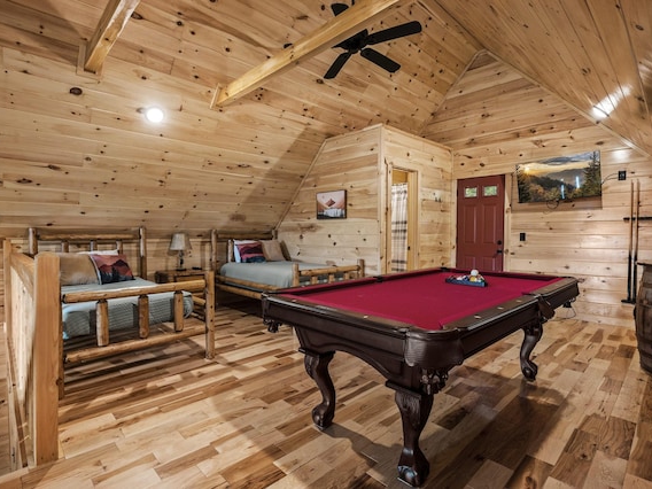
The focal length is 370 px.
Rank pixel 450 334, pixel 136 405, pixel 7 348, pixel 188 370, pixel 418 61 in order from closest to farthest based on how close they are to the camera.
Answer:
pixel 450 334 → pixel 136 405 → pixel 188 370 → pixel 7 348 → pixel 418 61

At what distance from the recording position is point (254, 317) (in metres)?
4.98

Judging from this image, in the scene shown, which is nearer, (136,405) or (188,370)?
(136,405)

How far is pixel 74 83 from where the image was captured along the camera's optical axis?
3149 millimetres

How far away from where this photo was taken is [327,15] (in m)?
3.58

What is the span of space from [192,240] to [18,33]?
10.4 feet

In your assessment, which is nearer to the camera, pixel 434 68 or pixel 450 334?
pixel 450 334

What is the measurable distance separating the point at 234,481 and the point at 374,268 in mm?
3071

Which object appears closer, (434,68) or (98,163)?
(98,163)

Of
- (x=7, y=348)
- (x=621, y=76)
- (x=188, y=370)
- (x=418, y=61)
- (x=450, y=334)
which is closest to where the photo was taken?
(x=450, y=334)

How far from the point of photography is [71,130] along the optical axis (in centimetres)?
348

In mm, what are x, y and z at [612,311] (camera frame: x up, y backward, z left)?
(-823, -4391, -3520)

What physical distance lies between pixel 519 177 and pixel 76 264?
18.3ft

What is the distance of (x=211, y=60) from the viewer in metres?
3.50

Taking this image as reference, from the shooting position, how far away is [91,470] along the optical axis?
5.93 feet

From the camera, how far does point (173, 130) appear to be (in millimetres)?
3963

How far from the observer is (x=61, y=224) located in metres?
4.34

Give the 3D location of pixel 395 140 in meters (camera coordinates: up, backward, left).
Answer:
(1.31, -4.58, -0.88)

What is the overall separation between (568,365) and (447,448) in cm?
187

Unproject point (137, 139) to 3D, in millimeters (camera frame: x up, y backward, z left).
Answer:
(1092, -3860, 1957)

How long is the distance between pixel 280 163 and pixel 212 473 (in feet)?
13.2

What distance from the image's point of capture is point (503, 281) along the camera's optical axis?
2706 millimetres

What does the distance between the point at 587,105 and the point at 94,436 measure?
5.15 metres
